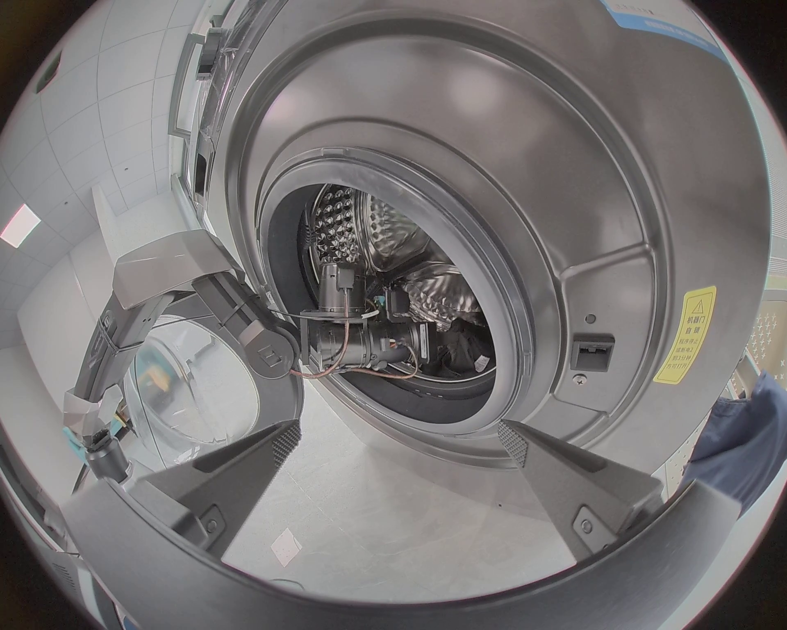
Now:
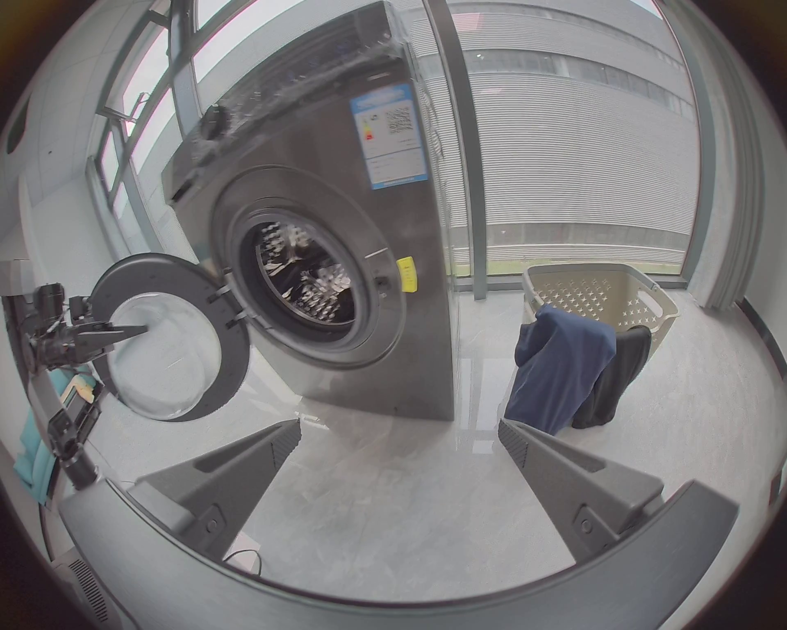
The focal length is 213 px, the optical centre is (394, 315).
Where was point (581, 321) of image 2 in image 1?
out of view
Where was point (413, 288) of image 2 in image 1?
[675, 379]
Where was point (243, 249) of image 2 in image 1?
[277, 254]
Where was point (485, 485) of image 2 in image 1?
out of view
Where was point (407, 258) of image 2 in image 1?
[703, 291]
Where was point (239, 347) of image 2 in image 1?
[284, 394]
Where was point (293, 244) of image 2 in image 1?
[370, 251]
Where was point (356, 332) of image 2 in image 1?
[475, 425]
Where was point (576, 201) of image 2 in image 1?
out of view
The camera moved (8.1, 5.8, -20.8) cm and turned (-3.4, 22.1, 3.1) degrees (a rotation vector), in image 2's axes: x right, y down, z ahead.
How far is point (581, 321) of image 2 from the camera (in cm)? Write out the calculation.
Same point in image 1: out of view, so can't triangulate
Depth ≈ 29.3 cm
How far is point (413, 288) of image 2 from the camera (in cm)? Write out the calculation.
Same point in image 1: (675, 379)
Lens distortion: too large to triangulate
Depth ≈ 31.0 cm
